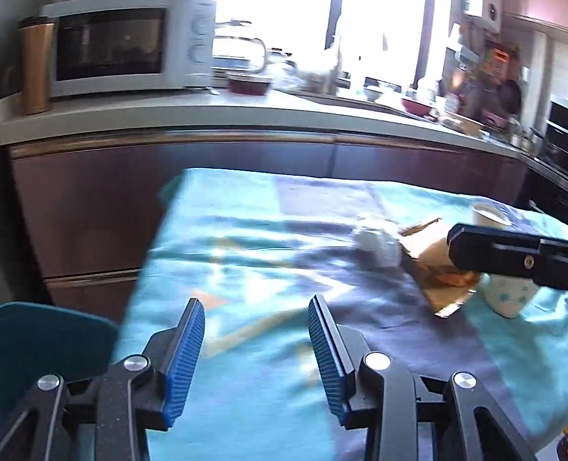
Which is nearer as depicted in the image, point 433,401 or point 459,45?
point 433,401

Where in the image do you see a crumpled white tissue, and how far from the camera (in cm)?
(377, 245), 29.9 cm

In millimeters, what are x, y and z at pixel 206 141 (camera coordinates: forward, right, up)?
(570, -151, 175)

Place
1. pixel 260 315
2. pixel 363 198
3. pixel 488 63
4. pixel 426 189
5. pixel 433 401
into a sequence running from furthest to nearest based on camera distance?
pixel 488 63
pixel 426 189
pixel 363 198
pixel 260 315
pixel 433 401

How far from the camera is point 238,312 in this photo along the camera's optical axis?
22.3cm

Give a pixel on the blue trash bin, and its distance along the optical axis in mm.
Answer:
[21, 371], 225 mm

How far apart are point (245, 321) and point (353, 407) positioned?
159 millimetres

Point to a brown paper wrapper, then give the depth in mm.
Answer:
(445,288), 254 mm

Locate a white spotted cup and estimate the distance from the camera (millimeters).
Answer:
(507, 297), 256 millimeters

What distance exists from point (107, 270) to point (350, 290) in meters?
0.579

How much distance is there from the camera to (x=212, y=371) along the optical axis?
0.573 ft

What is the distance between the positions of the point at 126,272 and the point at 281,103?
1.780 ft

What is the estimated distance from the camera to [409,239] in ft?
0.978

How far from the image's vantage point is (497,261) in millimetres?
108

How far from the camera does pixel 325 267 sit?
293mm

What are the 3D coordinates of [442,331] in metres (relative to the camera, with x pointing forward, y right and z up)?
(0.236, 0.143, -0.090)

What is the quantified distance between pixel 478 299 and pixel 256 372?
0.257 metres

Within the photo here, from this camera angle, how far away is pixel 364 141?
751 mm

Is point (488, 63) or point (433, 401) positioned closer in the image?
point (433, 401)

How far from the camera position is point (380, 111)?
1.274 meters

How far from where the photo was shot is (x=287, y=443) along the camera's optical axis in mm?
141

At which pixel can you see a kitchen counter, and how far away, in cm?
(204, 115), 53.9 cm

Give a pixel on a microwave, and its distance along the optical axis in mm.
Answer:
(125, 45), 535 mm
